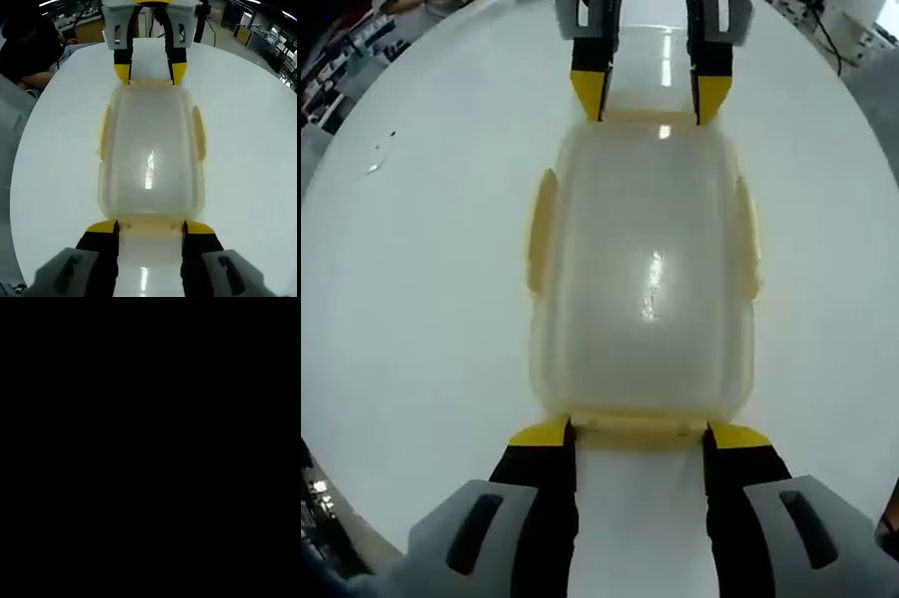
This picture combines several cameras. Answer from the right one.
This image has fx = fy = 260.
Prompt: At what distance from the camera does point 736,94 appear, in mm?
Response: It's 150 mm away.

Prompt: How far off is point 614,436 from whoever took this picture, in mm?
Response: Roughly 114 mm.

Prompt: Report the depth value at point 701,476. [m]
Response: Roughly 0.111 m from the viewpoint.

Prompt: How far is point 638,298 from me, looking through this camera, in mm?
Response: Looks like 127 mm.

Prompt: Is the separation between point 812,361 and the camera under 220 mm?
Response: yes

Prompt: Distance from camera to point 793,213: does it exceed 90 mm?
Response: yes

